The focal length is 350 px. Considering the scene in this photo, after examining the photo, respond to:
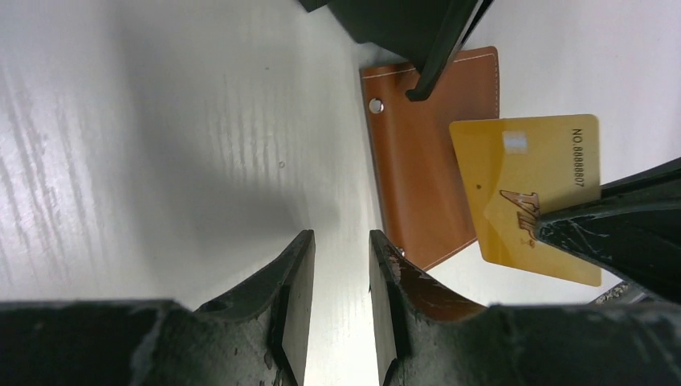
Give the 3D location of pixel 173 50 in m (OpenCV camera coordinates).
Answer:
(-0.056, -0.047, 0.113)

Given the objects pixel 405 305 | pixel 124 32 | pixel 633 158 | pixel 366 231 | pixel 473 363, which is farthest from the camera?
pixel 633 158

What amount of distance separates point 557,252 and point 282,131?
12.9 centimetres

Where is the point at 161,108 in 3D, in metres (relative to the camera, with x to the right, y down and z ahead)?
(-0.061, -0.028, 0.114)

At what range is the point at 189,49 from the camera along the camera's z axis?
4.52 inches

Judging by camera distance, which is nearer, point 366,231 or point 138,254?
point 138,254

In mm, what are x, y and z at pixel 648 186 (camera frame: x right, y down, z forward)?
(101, -2, 114)

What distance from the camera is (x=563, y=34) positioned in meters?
0.227

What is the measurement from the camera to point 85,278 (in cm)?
11.3

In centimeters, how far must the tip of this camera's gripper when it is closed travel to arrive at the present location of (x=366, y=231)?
2.6

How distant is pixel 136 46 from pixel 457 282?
20.5 centimetres

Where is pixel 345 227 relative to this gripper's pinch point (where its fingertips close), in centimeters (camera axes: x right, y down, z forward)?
(0.2, -0.3, 1.5)

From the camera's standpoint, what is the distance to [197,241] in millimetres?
129

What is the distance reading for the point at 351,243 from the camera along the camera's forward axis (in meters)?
0.168

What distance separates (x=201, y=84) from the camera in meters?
0.119

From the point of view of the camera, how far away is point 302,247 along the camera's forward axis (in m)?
0.119

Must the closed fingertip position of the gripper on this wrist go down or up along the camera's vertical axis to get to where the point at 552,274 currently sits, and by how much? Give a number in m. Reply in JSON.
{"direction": "down", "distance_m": 0.019}

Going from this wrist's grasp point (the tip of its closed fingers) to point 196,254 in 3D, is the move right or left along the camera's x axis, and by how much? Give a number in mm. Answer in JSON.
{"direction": "left", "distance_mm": 54}

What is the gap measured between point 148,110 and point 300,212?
6.8cm

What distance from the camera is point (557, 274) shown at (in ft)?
0.519

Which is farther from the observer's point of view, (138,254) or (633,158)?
(633,158)

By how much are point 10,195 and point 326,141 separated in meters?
0.104

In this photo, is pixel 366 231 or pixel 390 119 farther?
pixel 366 231

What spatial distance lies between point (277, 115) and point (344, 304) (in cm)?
9.8

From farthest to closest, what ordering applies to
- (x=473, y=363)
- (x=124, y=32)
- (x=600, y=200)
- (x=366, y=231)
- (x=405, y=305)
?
(x=366, y=231) > (x=600, y=200) > (x=124, y=32) > (x=405, y=305) > (x=473, y=363)

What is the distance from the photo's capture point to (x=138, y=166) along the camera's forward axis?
0.114 meters

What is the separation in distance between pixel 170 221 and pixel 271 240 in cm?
4.0
